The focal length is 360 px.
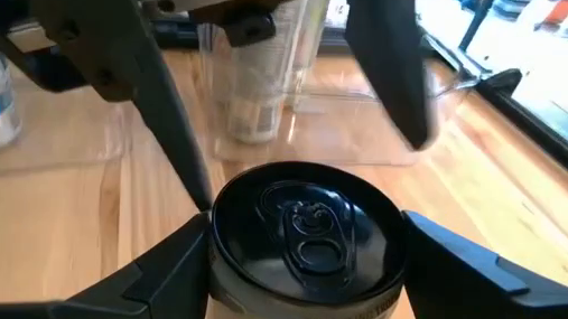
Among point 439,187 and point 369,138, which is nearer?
point 439,187

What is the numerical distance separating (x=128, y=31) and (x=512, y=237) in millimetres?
367

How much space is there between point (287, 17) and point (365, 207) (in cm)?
22.0

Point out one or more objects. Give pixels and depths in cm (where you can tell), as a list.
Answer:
- pale can (255, 82): 32.3 cm
- light wooden table (31, 240): 24.5 cm
- soda can (301, 268): 8.4 cm
- clear plastic bin (355, 116)

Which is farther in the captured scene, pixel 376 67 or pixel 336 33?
pixel 336 33

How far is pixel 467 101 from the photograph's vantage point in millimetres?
537

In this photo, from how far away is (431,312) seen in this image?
83mm

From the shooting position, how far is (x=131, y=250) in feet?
0.835

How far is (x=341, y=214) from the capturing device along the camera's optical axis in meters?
0.102

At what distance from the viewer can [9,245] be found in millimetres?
238

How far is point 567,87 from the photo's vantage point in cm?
309.6

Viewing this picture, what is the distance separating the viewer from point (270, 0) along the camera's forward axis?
152 millimetres

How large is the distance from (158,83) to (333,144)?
304mm

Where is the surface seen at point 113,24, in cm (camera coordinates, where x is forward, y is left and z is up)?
(10.6, 5.1, 4.0)

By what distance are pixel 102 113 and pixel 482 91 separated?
52.9 centimetres

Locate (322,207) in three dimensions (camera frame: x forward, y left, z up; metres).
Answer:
(0.103, -0.011, -0.014)

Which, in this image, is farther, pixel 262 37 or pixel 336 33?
pixel 336 33

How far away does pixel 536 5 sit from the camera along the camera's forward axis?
11.675 ft
